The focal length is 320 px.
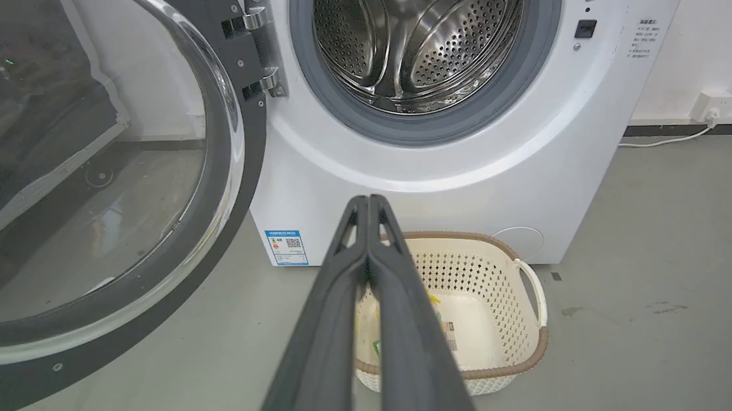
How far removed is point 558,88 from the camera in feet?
1.395

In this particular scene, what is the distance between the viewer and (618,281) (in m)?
0.642

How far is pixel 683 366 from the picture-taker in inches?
20.15

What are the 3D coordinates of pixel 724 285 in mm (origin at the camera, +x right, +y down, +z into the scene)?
(736, 167, 605)

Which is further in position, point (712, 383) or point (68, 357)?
point (712, 383)

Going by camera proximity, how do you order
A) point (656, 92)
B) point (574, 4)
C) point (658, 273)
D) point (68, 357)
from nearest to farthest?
point (68, 357) → point (574, 4) → point (658, 273) → point (656, 92)

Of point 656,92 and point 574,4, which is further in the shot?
point 656,92

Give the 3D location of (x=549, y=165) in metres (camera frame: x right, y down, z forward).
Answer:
(0.286, -0.062, 0.487)

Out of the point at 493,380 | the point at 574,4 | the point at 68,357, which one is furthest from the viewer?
the point at 493,380

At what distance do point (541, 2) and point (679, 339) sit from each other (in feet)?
2.073

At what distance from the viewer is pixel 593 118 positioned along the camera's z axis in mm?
429

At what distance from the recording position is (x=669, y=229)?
0.724 m

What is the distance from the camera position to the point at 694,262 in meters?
0.652

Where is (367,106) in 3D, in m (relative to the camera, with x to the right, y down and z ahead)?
(0.001, -0.154, 0.492)

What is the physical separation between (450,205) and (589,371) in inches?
14.25

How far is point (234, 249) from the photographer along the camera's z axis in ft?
2.618

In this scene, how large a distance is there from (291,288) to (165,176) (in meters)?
0.415

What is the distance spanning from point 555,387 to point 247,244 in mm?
696

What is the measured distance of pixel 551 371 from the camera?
1.751ft

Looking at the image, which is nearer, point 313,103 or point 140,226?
point 140,226

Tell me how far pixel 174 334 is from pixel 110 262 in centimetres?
40.0

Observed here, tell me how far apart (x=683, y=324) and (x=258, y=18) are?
34.42 inches

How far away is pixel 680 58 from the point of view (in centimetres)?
84.0
